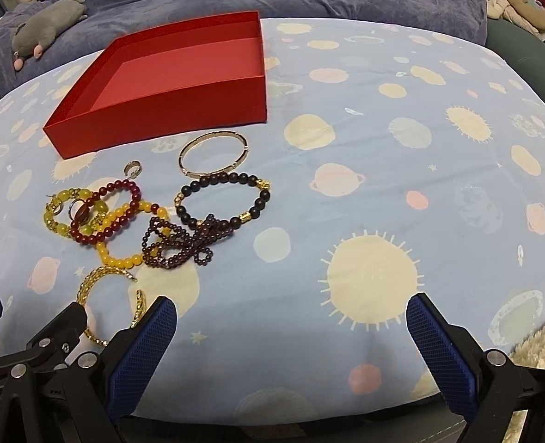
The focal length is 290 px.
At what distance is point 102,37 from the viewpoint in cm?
73.2

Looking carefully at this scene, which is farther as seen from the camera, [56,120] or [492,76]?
[492,76]

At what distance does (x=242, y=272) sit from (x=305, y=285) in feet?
0.133

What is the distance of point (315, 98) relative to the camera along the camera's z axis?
0.282 meters

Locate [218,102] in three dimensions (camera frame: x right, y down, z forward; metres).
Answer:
(-0.049, -0.104, 0.236)

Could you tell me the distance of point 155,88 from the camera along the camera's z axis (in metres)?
0.317

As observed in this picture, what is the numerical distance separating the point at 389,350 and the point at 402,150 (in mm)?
175

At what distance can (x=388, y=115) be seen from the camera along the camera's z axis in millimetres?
265

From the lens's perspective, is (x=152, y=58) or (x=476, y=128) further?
(x=152, y=58)

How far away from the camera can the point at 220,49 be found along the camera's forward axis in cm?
36.9

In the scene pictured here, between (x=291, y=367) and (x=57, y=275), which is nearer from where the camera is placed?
(x=291, y=367)

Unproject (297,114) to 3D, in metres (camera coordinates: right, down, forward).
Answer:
(0.024, -0.105, 0.268)

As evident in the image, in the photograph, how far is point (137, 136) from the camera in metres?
0.254

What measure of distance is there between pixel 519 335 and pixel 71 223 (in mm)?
359

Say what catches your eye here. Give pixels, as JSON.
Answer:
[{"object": "black bead bracelet", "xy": [221, 198]}]

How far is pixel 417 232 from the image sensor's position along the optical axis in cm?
18.9

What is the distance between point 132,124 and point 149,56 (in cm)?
23.4

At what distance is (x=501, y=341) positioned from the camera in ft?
0.451
